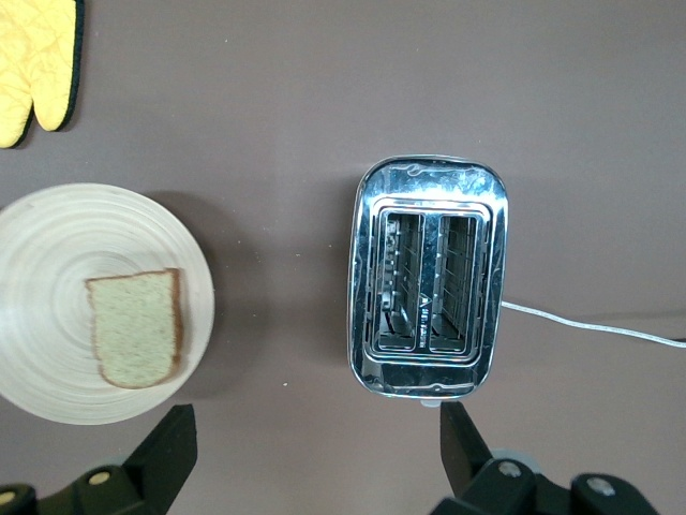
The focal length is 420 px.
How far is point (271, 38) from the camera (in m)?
0.55
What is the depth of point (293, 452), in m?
0.63
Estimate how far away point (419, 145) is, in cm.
56.7
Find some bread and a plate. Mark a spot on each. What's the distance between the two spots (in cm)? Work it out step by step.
Bread: pixel (136, 311), depth: about 57.3 cm
Plate: pixel (68, 235), depth: about 57.4 cm
Gap in the image plane: about 14.4 cm
Depth gap = 57.4 - 57.3 = 0.1 cm
Total distance = sqrt(gap in the image plane^2 + depth gap^2) = sqrt(14.4^2 + 0.1^2) = 14.4 cm
